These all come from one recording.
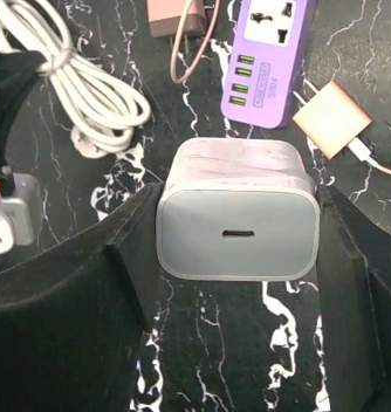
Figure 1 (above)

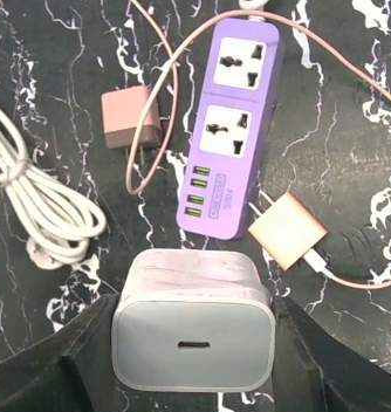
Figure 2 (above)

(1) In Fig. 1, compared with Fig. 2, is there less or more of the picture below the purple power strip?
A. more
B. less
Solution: A.
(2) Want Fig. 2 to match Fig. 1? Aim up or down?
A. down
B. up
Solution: A.
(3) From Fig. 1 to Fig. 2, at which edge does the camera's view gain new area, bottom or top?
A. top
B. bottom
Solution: A.
